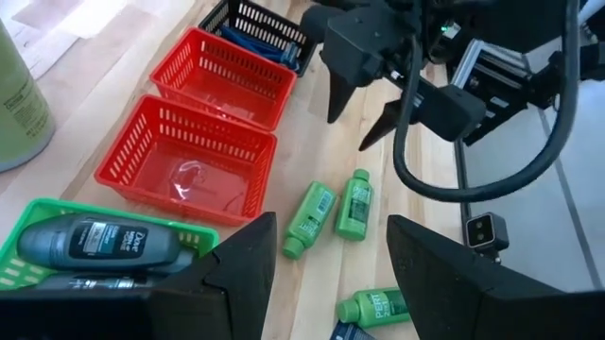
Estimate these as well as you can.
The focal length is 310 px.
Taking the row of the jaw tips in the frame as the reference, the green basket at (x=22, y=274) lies below it.
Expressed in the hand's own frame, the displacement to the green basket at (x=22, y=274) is 234 millimetres to the left, 102 millimetres down and 101 millimetres forward.
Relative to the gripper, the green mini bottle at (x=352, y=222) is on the right.
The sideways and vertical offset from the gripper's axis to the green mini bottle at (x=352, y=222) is 46 millimetres to the right and 128 millimetres down.
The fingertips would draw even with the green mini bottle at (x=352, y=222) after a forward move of 232 millimetres.
